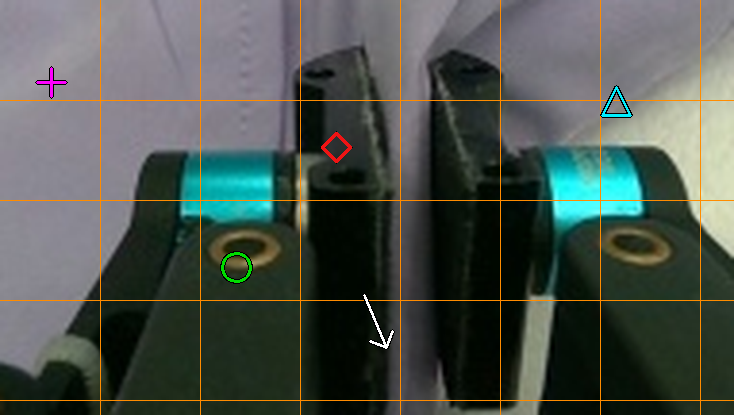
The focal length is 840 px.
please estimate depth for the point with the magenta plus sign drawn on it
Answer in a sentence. I'd say 13 cm.
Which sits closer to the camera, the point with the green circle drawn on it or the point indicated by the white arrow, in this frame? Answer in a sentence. That would be the point with the green circle drawn on it.
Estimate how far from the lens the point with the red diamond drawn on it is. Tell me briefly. Somewhere near 8 cm.
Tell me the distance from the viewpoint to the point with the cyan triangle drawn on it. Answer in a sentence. It's about 11 cm away.
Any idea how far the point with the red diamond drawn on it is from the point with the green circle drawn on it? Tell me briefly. Roughly 2 cm.
